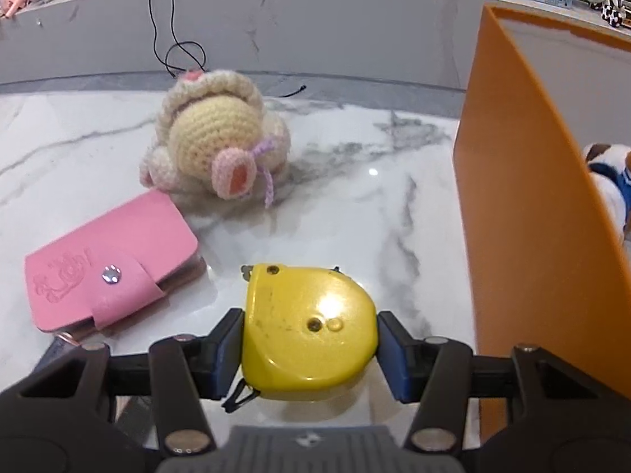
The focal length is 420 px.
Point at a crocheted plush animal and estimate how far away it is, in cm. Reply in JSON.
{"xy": [217, 137], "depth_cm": 21.5}
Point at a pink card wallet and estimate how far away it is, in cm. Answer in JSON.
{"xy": [99, 274], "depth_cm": 20.2}
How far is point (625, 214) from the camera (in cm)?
15.9
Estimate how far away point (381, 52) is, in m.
1.11
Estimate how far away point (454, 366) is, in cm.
8.2
